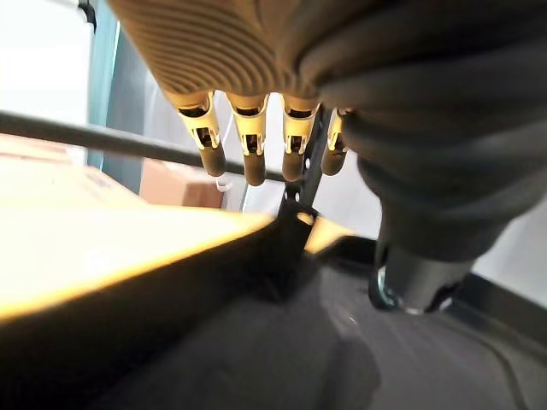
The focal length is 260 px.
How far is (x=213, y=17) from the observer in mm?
61

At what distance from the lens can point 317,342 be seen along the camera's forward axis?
5.40 inches

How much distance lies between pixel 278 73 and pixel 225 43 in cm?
1.8

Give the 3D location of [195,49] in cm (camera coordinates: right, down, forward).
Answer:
(-2.4, -4.6, 7.2)

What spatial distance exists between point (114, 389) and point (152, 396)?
13 mm

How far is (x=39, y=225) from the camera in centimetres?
14.1

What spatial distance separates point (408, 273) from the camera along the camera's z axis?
0.206 feet

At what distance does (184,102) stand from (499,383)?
0.228 m

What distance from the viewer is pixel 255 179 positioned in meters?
0.171

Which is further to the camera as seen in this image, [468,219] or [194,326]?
[194,326]

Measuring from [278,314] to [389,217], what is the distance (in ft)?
0.347

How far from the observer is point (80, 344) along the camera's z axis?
0.089 m

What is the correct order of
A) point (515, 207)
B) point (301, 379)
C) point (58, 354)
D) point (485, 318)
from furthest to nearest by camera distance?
1. point (485, 318)
2. point (301, 379)
3. point (58, 354)
4. point (515, 207)

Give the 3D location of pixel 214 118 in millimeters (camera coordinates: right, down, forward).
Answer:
(-35, -50, 139)

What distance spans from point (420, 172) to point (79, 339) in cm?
11.7

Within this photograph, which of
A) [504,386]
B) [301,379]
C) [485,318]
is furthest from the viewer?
[485,318]

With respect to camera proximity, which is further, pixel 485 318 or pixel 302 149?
pixel 485 318

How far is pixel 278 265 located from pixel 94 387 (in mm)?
91

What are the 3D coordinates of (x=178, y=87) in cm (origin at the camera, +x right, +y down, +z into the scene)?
(-3.7, -4.5, 9.4)

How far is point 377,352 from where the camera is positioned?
0.144 meters

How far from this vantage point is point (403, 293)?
64 mm

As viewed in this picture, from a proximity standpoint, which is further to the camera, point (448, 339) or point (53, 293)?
point (448, 339)

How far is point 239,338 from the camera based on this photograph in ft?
0.407
